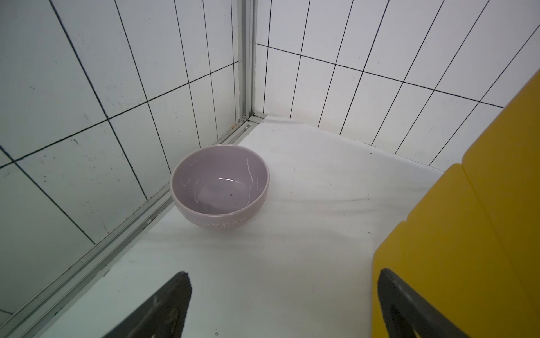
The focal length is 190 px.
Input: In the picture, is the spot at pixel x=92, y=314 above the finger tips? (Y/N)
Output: N.
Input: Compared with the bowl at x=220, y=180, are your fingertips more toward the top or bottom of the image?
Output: Bottom.
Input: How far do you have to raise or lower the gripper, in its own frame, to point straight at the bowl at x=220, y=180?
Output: 50 millimetres down.
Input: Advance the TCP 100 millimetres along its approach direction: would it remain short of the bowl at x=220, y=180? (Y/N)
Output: Y.
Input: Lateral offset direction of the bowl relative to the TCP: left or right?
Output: left
